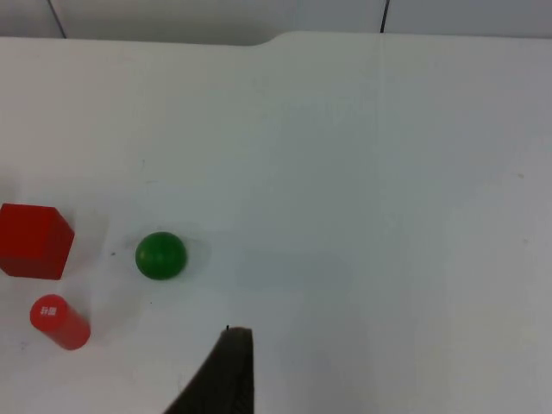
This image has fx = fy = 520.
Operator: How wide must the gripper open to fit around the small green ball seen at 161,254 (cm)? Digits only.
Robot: 4.3
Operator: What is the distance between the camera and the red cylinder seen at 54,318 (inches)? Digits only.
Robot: 15.8
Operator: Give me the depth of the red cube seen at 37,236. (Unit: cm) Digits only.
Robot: 44.7
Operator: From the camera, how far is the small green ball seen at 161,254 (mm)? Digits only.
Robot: 453
